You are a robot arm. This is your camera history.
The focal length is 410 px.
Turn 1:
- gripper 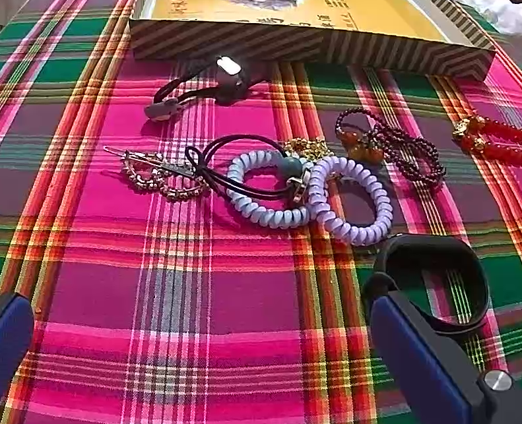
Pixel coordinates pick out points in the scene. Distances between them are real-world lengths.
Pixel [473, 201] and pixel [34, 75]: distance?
about 32.8 centimetres
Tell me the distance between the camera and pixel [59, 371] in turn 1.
about 14.4 centimetres
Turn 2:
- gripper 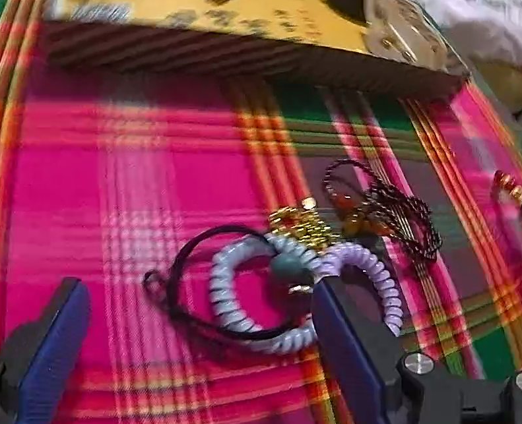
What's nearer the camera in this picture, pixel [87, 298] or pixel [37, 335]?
pixel [37, 335]
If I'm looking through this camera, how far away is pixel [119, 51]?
about 19.4 centimetres
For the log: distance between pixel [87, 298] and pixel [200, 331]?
about 5.0 centimetres
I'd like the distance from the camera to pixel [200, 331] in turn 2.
about 14.9 centimetres
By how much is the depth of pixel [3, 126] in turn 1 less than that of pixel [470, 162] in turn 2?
6.3 centimetres
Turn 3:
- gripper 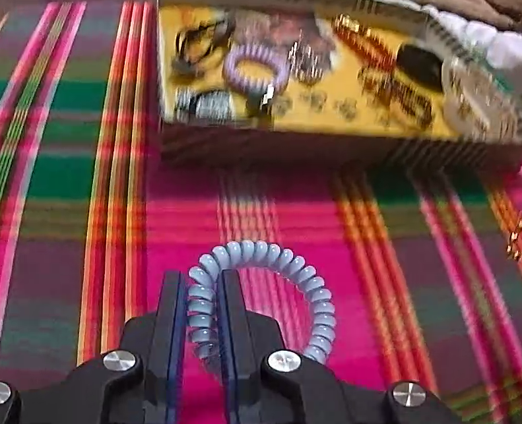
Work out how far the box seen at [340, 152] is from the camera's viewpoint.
about 25.1 centimetres
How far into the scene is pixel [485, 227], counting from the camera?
about 26.7 centimetres
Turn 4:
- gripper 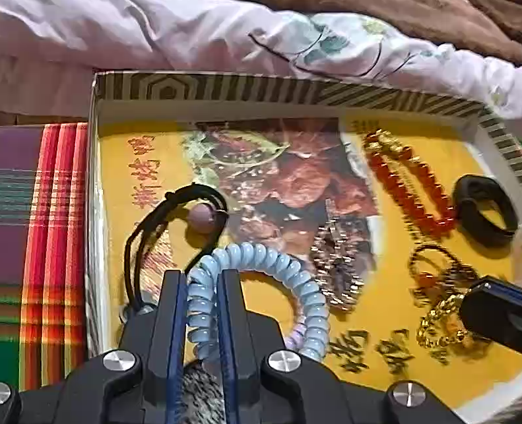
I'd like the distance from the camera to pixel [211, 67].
about 45.5 centimetres
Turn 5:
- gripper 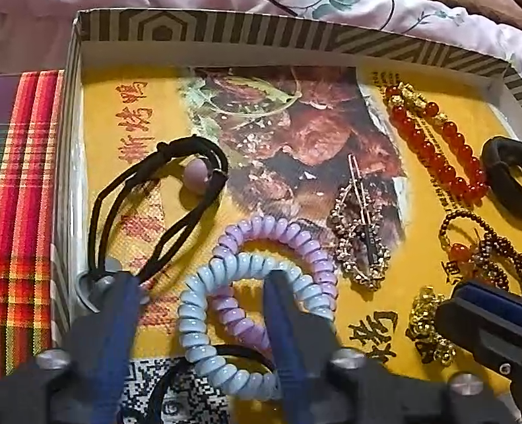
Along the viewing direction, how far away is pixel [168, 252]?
about 15.0 centimetres
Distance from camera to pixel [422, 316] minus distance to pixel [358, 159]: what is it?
about -3.8 centimetres
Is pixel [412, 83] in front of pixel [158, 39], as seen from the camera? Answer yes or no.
no
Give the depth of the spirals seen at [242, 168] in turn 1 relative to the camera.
about 21.9 centimetres
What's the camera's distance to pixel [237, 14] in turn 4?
about 45.8 centimetres
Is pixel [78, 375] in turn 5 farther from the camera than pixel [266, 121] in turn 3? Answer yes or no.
no
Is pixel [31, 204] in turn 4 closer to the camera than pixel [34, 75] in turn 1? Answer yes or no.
yes
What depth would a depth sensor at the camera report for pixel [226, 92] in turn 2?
about 22.8 centimetres
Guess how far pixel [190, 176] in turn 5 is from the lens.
about 16.4 centimetres
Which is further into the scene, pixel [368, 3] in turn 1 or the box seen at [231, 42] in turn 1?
pixel [368, 3] in turn 1
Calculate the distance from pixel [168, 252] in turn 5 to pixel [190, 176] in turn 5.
about 3.4 centimetres
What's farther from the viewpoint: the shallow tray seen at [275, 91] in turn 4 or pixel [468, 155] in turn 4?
pixel [468, 155] in turn 4
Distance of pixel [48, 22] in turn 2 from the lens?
about 16.4 centimetres
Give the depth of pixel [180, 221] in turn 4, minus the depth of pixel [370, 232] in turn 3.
-3.3 centimetres
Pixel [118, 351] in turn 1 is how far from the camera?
about 15.5 centimetres
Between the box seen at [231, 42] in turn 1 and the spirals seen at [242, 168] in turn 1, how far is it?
about 12.4 centimetres
